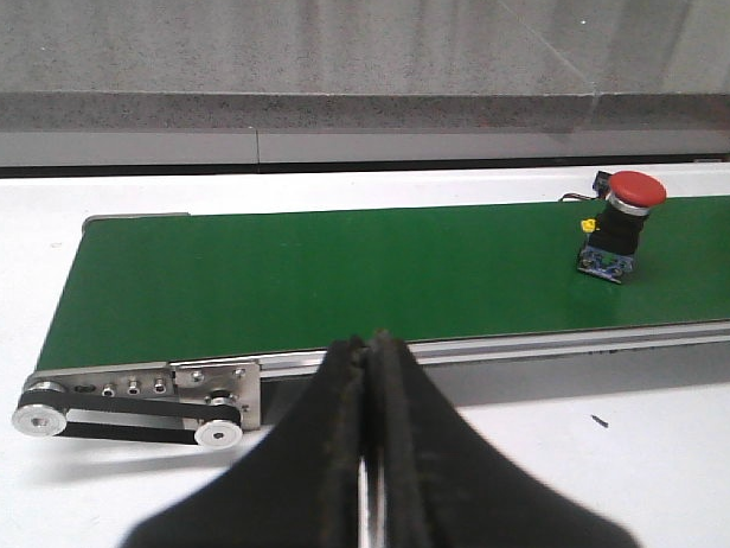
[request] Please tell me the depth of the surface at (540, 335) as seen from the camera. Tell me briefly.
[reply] About 39.5 cm.
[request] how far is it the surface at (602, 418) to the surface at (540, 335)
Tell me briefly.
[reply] 9.4 cm
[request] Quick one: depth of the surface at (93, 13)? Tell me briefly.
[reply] 72.8 cm, roughly.
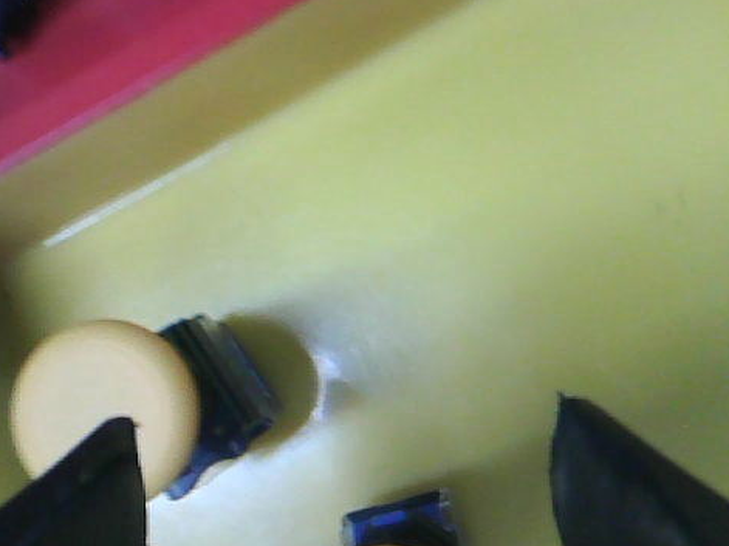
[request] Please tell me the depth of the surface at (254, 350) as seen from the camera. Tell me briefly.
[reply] About 23.1 cm.
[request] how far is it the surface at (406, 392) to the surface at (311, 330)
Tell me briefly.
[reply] 3.4 cm
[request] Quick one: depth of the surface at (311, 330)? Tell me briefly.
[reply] 23.0 cm, roughly.
